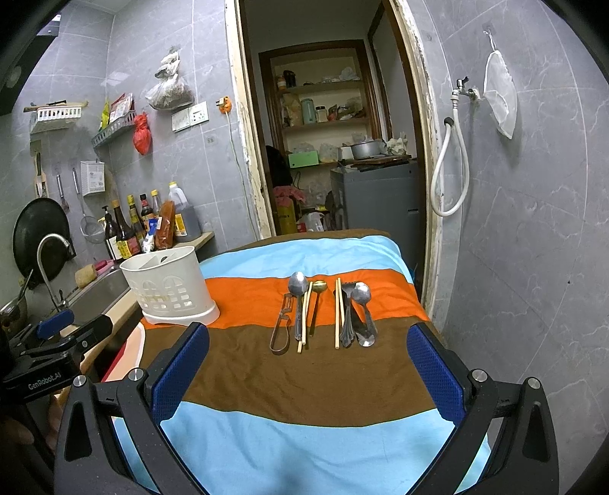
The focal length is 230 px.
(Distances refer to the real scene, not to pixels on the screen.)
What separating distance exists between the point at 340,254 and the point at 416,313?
0.240 meters

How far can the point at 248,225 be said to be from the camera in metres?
0.935

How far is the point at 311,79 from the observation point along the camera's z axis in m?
1.723

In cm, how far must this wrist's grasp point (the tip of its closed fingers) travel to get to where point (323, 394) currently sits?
14.7

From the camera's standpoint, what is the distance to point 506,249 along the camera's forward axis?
1.786ft

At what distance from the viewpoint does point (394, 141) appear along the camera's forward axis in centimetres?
141.5

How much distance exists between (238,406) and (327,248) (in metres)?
0.410

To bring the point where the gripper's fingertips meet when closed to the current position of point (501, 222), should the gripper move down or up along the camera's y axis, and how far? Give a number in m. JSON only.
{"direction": "up", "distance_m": 0.148}

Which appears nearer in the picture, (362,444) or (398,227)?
(362,444)

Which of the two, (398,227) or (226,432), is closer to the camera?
(226,432)

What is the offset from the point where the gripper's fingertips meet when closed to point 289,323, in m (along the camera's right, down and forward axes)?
(-0.026, 0.065, 0.219)

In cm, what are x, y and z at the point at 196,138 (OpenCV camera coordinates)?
(-44.3, -47.7, 78.2)

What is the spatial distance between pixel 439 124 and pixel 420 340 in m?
0.946

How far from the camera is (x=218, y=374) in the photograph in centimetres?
26.1

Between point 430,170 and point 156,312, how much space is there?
1.006 metres

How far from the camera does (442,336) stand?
3.571ft

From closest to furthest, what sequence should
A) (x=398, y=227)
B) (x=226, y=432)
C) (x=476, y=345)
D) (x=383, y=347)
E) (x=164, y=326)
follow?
1. (x=226, y=432)
2. (x=383, y=347)
3. (x=164, y=326)
4. (x=476, y=345)
5. (x=398, y=227)

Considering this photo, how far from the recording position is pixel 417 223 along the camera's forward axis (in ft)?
4.177

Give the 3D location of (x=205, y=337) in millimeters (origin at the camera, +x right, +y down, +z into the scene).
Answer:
(-50, 40, 104)

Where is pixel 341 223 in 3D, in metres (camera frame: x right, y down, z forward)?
(0.244, -0.233, 1.607)

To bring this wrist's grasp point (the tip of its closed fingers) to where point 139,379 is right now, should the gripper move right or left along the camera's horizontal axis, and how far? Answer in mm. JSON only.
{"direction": "left", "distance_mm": 60}

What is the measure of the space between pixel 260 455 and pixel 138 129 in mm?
1134

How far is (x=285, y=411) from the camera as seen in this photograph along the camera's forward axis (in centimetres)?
20.6

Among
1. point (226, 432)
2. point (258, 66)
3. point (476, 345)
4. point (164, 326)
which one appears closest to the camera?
point (226, 432)

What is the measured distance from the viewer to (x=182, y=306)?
0.352 metres

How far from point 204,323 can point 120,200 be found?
1.023 meters

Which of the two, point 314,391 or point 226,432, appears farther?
point 314,391
